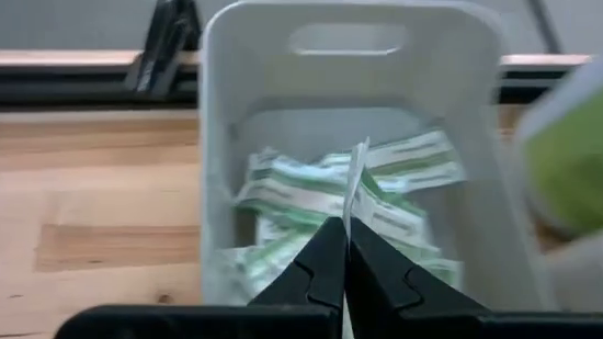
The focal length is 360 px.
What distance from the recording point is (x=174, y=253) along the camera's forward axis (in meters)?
0.19

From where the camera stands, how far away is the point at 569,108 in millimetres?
186

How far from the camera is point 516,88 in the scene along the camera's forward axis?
0.24 meters

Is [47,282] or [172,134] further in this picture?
[172,134]

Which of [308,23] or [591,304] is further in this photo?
[308,23]

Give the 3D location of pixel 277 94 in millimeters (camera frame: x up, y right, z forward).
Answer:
(43, -14, 208)

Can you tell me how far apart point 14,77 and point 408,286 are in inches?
9.64

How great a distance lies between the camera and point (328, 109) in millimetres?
223

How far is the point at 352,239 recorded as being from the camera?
0.291 feet

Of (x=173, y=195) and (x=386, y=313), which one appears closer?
(x=386, y=313)

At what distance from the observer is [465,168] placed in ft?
0.62

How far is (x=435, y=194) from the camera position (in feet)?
0.68

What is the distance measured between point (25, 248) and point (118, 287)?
0.05 metres

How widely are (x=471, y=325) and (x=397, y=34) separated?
17.1 centimetres

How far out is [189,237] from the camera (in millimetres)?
193

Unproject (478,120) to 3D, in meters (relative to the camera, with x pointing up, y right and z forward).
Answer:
(0.025, 0.091, 0.180)

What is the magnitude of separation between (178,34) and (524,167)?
227mm

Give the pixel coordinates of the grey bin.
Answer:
(222, 143)
